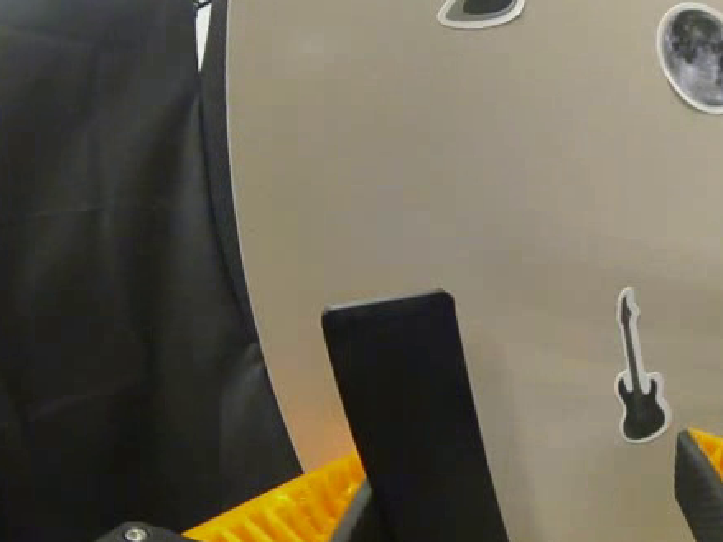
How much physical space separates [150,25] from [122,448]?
3.149ft

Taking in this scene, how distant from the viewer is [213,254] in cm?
107.9

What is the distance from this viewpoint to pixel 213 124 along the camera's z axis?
3.449 feet

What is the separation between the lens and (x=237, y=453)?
1081 millimetres

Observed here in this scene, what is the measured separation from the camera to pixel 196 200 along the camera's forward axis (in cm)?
107.4

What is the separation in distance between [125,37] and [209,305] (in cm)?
64.7

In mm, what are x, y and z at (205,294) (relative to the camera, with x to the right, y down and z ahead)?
(-322, 58, 1068)

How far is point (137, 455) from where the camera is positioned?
96.9 cm

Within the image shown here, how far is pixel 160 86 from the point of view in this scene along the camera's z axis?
40.43 inches

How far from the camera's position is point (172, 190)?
41.23 inches

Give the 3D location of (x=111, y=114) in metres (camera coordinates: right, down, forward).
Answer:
(-0.524, -0.319, 0.952)

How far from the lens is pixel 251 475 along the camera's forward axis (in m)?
1.081

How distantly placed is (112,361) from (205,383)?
20.5 centimetres

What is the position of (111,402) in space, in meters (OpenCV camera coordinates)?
(-0.507, 0.290, 0.939)

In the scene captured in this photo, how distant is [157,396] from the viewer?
3.323 feet
